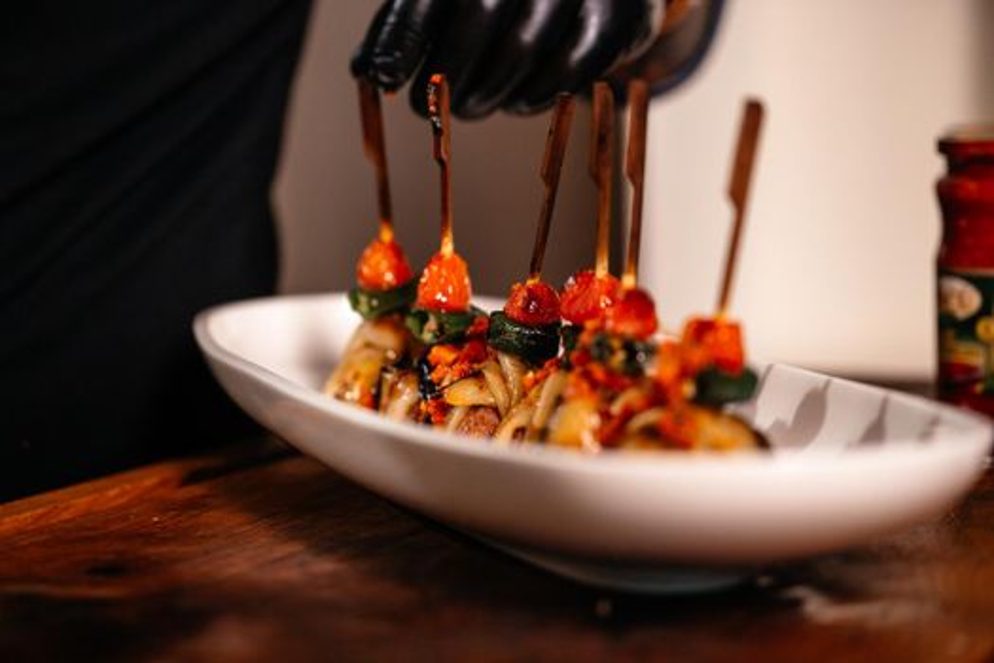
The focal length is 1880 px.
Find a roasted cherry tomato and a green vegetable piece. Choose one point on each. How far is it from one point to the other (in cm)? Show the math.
Roasted cherry tomato: pixel (587, 296), depth ≈ 75.8 cm
Green vegetable piece: pixel (440, 324), depth ≈ 82.1 cm
Difference across the image ≈ 6.2 cm
Depth difference = 82.1 − 75.8 = 6.3 cm
Distance = √(difference across the image² + depth difference²) = √(6.2² + 6.3²) = 8.8 cm
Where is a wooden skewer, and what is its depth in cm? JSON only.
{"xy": [741, 192], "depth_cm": 67.8}
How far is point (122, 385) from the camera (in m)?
1.02
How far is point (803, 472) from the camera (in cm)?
60.0
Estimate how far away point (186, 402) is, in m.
1.05
